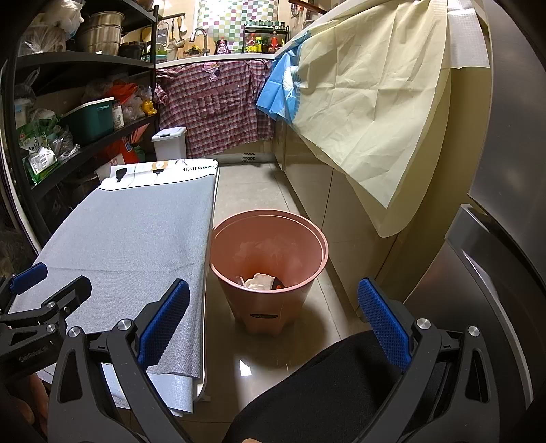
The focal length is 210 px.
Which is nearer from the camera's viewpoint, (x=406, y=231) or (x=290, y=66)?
(x=406, y=231)

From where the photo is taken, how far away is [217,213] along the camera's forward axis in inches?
39.41

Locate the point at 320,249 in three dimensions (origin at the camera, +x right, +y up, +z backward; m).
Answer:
(0.101, -0.056, -0.435)

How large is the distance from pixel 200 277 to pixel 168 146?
3.620 feet

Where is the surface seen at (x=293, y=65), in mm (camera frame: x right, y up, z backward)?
(87, 677, -708)

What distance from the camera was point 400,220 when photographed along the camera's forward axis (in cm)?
23.4

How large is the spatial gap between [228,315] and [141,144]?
1.246 meters

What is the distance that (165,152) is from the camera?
1108 mm

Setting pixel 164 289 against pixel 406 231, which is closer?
pixel 164 289

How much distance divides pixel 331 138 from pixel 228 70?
112.1 cm

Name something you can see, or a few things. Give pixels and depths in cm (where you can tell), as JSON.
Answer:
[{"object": "black shelf rack", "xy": [85, 62]}, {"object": "small white lidded bin", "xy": [169, 143], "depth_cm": 107.8}, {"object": "pink waste bin", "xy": [270, 269], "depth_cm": 59.6}, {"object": "steel appliance", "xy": [495, 273]}, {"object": "dark-clothed knee", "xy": [324, 385]}]

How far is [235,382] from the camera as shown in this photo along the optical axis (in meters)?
0.404

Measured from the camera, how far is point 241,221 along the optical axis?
1.658ft

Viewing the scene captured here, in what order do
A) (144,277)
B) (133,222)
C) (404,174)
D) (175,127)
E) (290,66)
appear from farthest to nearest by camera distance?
(175,127), (290,66), (133,222), (144,277), (404,174)

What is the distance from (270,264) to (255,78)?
1157 millimetres

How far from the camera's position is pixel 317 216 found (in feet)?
2.319

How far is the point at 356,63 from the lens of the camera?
305 millimetres

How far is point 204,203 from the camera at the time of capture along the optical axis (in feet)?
1.460
